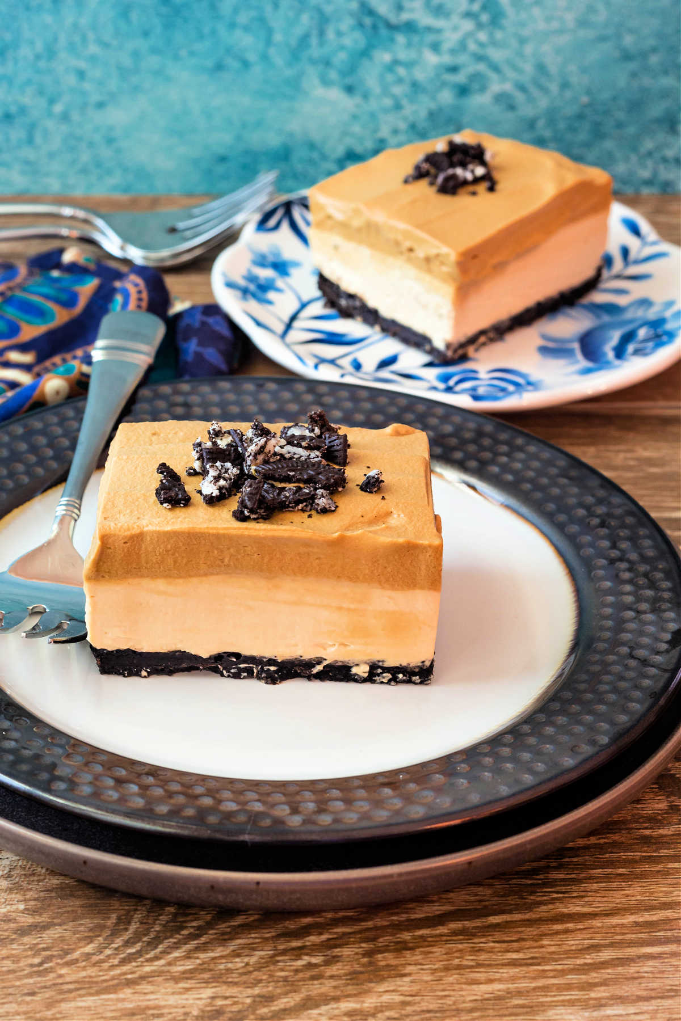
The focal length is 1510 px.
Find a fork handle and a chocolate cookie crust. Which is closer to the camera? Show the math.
Fork handle: at (107, 397), depth ≈ 36.9 cm
Chocolate cookie crust: at (255, 667), depth ≈ 31.0 cm
Depths: 31.0 < 36.9
Closer to the camera: chocolate cookie crust
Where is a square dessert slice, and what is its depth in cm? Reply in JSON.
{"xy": [264, 553], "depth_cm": 29.6}
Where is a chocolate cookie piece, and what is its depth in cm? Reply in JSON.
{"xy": [303, 473], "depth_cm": 30.4}
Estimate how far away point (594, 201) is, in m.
0.47
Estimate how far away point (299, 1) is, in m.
0.59
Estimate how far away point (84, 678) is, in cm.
30.7
